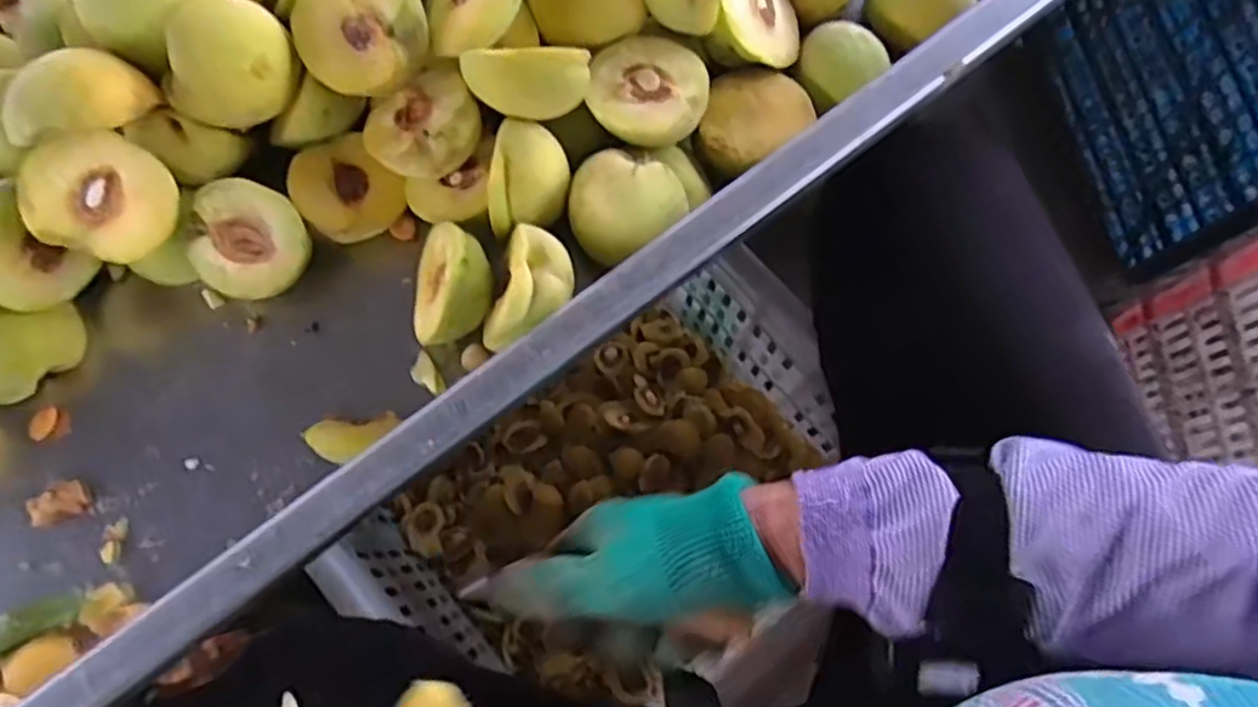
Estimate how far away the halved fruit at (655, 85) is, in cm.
36.9
